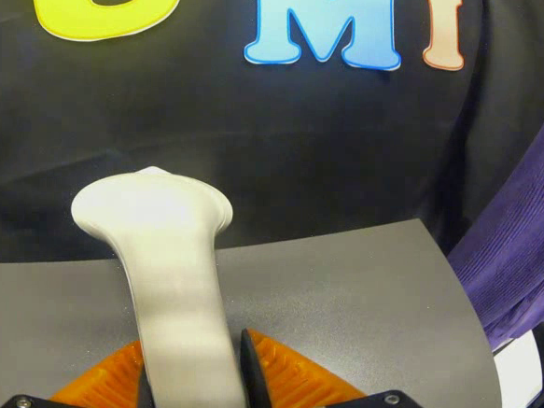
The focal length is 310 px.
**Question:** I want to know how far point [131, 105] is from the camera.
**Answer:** 48.9 centimeters.

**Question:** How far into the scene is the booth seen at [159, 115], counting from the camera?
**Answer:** 52.4 centimeters.

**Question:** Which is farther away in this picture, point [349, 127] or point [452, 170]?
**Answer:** Point [452, 170].

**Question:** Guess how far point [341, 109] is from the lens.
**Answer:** 64.0 centimeters.

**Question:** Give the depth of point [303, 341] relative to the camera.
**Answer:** 17.2 centimeters.

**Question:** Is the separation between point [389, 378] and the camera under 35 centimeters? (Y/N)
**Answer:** Y.

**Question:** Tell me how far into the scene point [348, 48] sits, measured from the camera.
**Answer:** 54.8 centimeters.

